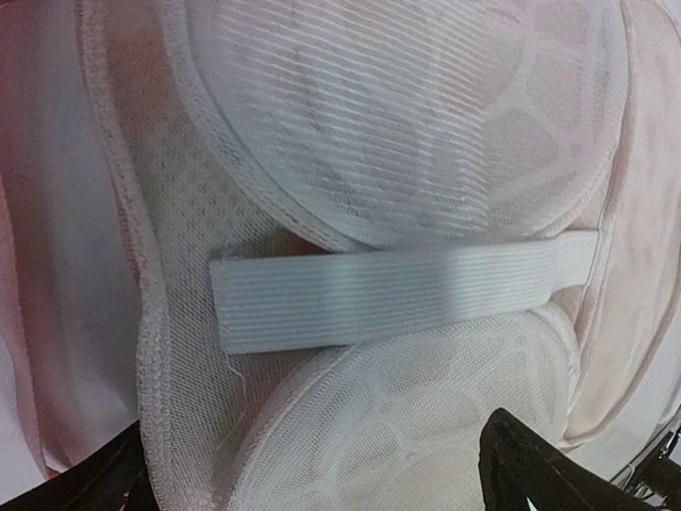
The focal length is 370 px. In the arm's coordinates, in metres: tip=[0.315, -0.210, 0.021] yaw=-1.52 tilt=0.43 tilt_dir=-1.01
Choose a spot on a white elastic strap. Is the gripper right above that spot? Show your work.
White elastic strap: pixel (394, 287)
Where the gripper would land: (316, 417)
Error right in the picture: about 0.024 m
Error up in the picture: about 0.038 m
Picture right, in the arm's axes = (cos(yaw), sin(yaw)) = (cos(-1.52), sin(-1.52)) = (0.051, -0.999)
Picture up, in the arm's axes = (-sin(yaw), cos(yaw)) = (0.999, 0.051)
Move = error right * picture right + error up * picture up = 0.024 * (0.051, -0.999) + 0.038 * (0.999, 0.051) = (0.039, -0.022) m
Target = tip + move = (0.315, -0.210) + (0.039, -0.022) = (0.354, -0.232) m
Distance to move = sqrt(0.039^2 + (-0.022)^2) = 0.045 m
Lined up (within 0.02 m)? 0.045 >= 0.02, so no
